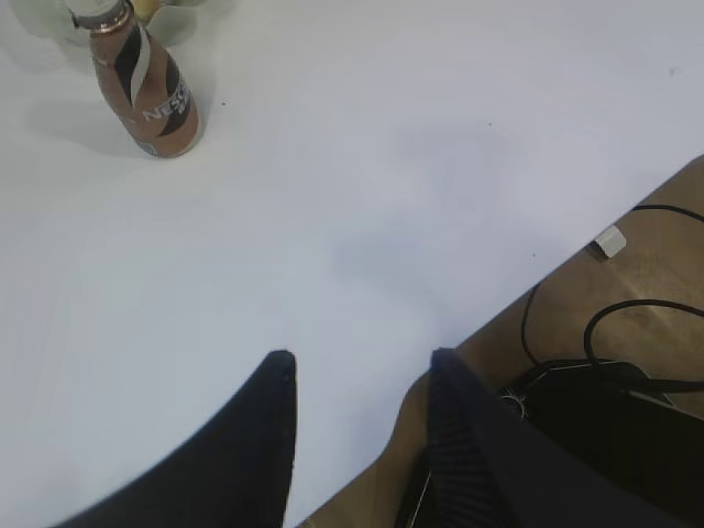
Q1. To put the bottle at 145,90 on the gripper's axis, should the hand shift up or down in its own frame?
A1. up

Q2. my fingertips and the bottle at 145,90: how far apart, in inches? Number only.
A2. 13.1

